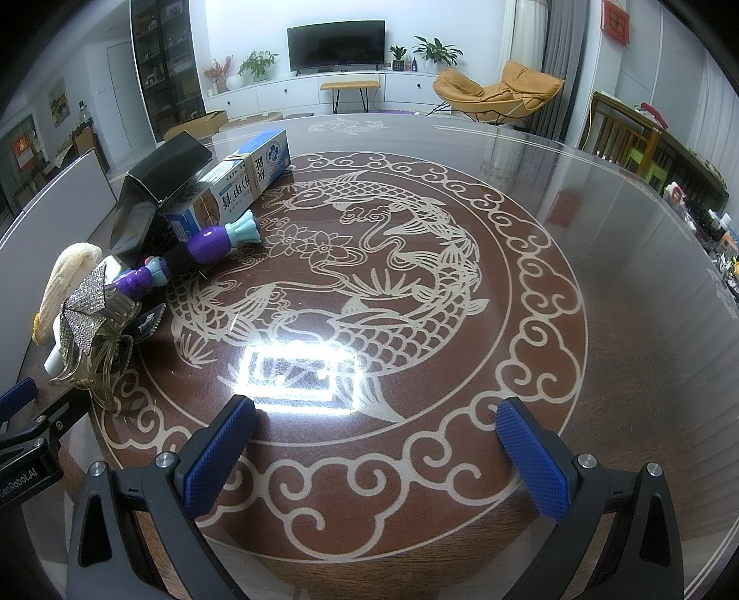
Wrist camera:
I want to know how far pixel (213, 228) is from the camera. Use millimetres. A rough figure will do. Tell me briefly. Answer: 144 millimeters, roughly.
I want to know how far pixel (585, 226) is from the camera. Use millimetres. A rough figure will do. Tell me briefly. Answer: 190 millimeters, roughly.
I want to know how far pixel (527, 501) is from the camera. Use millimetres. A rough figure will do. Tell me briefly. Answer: 83 millimeters, roughly.
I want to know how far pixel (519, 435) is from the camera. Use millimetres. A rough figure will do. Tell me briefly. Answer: 84 millimeters, roughly.
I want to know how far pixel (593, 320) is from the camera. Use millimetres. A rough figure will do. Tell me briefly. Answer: 133 millimeters, roughly.
